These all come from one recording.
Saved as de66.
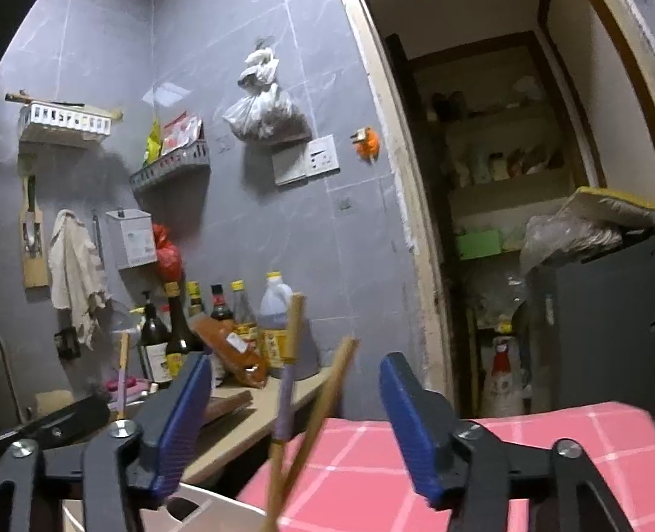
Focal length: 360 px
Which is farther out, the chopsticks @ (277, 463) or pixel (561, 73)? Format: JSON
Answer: {"answer": "pixel (561, 73)"}
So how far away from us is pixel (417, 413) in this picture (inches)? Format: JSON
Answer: {"answer_in": 3.6}
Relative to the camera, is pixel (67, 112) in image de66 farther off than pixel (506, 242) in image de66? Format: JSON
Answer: {"answer": false}
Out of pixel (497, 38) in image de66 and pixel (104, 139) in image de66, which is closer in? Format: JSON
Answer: {"answer": "pixel (104, 139) in image de66"}
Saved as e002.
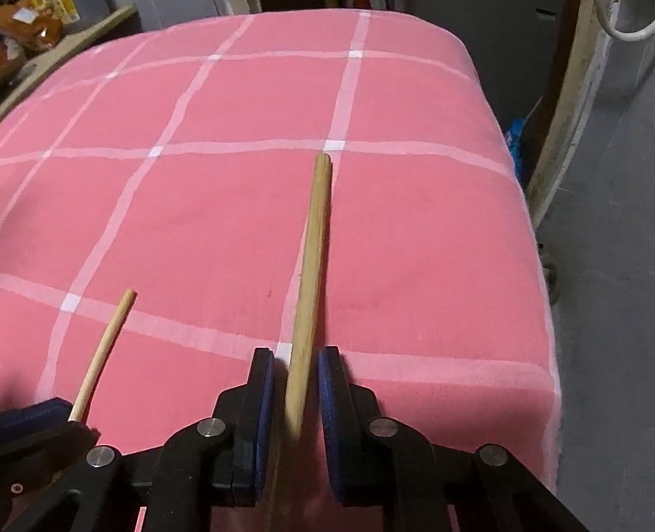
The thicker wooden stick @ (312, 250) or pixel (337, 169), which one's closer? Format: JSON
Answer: {"answer": "thicker wooden stick @ (312, 250)"}
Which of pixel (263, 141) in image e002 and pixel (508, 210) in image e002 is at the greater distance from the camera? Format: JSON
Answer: {"answer": "pixel (263, 141) in image e002"}
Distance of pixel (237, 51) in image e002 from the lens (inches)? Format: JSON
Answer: {"answer_in": 9.5}
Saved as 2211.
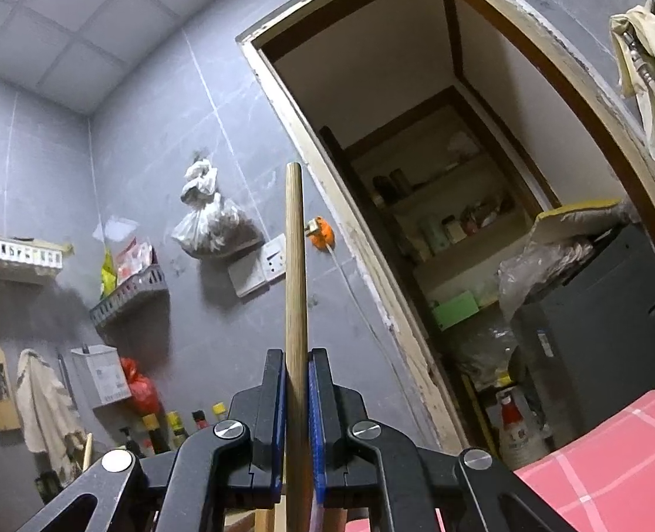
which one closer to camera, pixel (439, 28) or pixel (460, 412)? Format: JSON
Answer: {"answer": "pixel (460, 412)"}
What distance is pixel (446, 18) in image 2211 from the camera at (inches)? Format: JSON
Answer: {"answer_in": 54.8}
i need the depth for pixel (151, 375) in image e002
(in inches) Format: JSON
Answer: {"answer_in": 4.8}
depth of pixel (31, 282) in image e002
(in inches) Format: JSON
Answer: {"answer_in": 5.8}
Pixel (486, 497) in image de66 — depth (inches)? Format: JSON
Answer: {"answer_in": 2.3}
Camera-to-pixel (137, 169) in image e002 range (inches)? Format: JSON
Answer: {"answer_in": 7.2}
